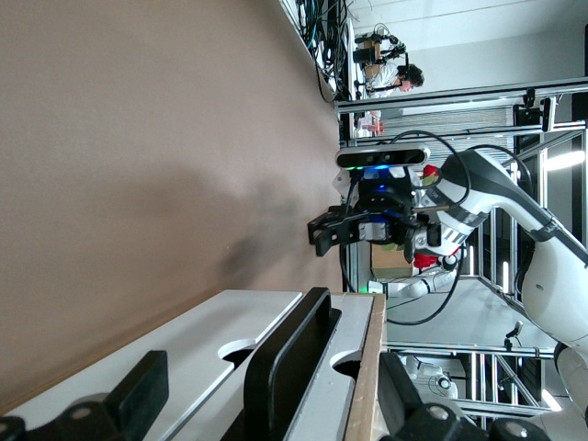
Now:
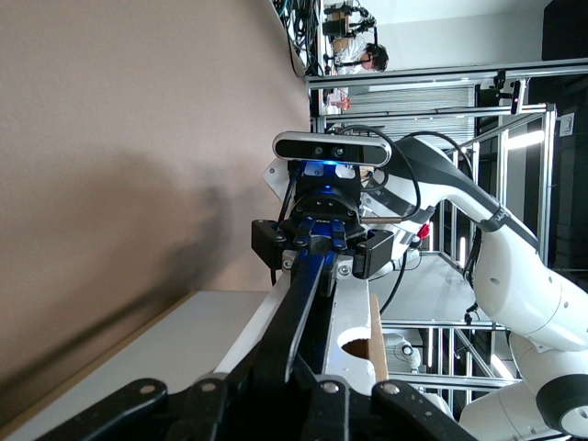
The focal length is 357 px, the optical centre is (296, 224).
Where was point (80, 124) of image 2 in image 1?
[130, 141]
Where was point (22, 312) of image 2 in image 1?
[82, 286]
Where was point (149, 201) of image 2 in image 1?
[184, 207]
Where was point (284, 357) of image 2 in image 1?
on the gripper
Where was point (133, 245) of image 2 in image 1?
[169, 243]
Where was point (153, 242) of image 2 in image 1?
[187, 242]
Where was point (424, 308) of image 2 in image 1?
[461, 332]
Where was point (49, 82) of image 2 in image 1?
[109, 108]
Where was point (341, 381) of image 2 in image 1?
moved
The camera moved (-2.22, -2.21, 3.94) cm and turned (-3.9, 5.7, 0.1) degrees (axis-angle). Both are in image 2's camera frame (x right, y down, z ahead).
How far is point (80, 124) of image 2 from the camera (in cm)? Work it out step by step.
Match in image 1: (130, 141)
Lens distortion: small
Without the rotation = (130, 141) rotated by (3.9, -5.7, -0.1) degrees = (81, 110)
Disparity in y = 110 − 124 = -14 px
Pixels from centre = 110 − 224 = -114 px
Depth = (focal length × move down − pixels from centre × move ahead) ÷ disparity = (357 × (-2.21) − (-114) × 3.94) ÷ (-14) = (-788.97 − (-449.16)) ÷ (-14) = -339.81 ÷ (-14) = 24.3 cm
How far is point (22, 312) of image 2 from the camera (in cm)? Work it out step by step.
Match in image 1: (82, 286)
Lens distortion: small
Without the rotation = (82, 286) rotated by (3.9, -5.7, -0.1) degrees = (33, 265)
Disparity in y = 265 − 312 = -47 px
Pixels from centre = 265 − 224 = 41 px
Depth = (focal length × move down − pixels from centre × move ahead) ÷ disparity = (357 × (-2.21) − 41 × 3.94) ÷ (-47) = (-788.97 − 161.54) ÷ (-47) = -950.51 ÷ (-47) = 20.2 cm
